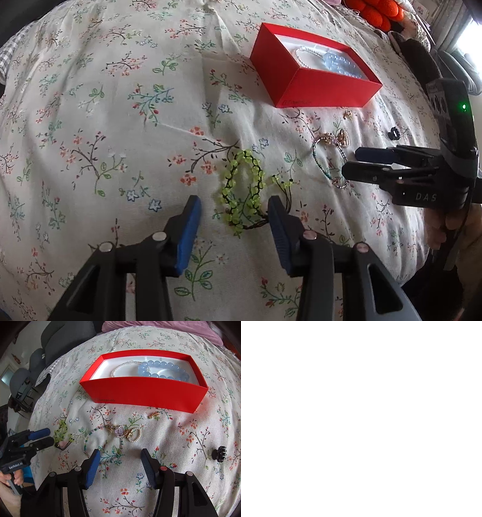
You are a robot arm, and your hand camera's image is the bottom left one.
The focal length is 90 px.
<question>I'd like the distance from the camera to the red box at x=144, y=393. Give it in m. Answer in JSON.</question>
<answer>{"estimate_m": 0.113}</answer>
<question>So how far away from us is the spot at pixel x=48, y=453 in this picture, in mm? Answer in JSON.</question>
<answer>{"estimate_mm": 159}</answer>
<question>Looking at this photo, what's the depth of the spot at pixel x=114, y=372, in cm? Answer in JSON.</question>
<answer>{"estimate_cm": 14.1}</answer>
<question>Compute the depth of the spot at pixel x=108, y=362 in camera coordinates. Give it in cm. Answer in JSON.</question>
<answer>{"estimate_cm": 15.4}</answer>
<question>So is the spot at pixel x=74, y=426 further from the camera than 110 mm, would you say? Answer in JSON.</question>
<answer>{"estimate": true}</answer>
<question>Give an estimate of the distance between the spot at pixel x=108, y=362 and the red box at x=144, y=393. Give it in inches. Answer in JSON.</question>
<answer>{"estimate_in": 4.4}</answer>
